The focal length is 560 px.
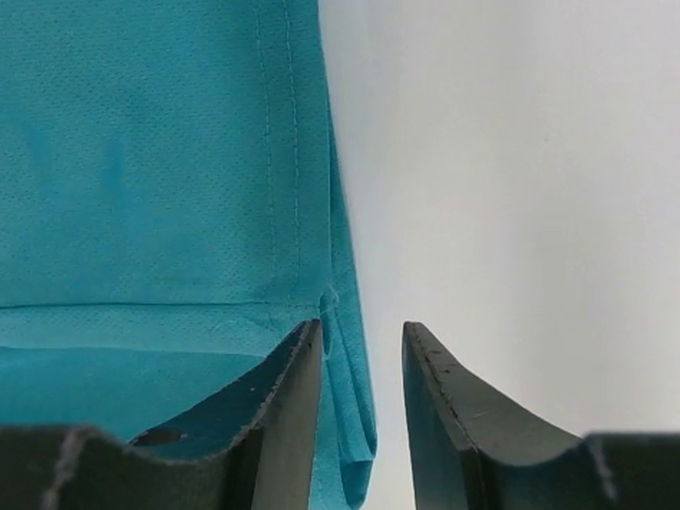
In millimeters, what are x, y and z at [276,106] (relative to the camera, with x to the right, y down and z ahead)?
(-20, -46, 177)

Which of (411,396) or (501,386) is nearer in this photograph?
(411,396)

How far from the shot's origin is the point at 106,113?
0.178 meters

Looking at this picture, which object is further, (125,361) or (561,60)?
(125,361)

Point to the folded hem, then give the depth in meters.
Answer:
[276,136], 0.180 meters

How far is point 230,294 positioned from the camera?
0.628 ft

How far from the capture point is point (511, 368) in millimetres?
219

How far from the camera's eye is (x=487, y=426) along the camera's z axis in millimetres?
78

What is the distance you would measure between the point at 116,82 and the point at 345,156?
0.074 meters

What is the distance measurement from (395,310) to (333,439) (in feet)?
0.171

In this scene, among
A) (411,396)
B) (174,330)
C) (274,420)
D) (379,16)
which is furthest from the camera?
(174,330)

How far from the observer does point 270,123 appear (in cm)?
17.9

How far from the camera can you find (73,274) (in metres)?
0.192

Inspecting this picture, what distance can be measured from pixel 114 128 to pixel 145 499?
15.9 centimetres

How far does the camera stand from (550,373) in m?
0.220

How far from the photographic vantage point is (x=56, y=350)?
0.668ft

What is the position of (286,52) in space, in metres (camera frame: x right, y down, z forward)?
(-0.016, -0.062, 0.172)

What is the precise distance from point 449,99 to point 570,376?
0.397ft
